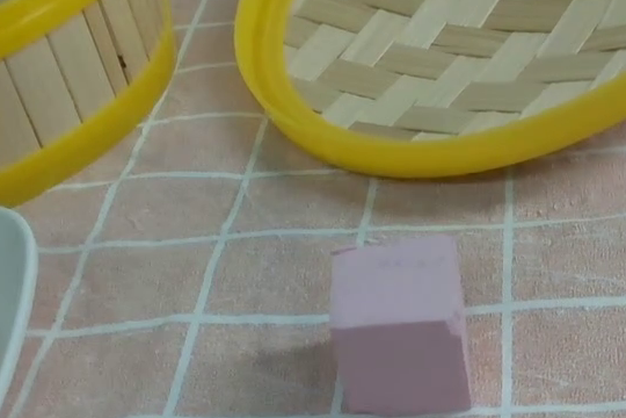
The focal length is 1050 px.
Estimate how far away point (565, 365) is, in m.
0.296
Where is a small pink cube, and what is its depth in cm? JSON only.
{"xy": [397, 278], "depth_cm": 27.9}
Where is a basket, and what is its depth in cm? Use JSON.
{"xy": [473, 16], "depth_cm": 41.5}
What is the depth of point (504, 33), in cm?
40.1
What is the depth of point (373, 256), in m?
0.287
